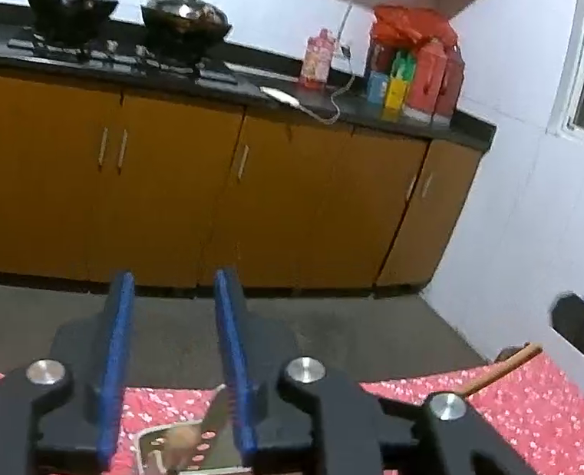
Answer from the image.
The estimated depth of point x=369, y=114 from the camera is 167 cm.
The estimated depth of point x=334, y=253 from the camera is 183 cm.
The estimated depth of point x=420, y=58 from the camera is 188 cm.
The estimated depth of point x=99, y=390 from the camera is 7 cm.
The estimated depth of point x=328, y=139 from the camera is 156 cm.
The estimated depth of point x=312, y=309 from the camera is 187 cm.
The depth at point x=61, y=220 is 130 cm.
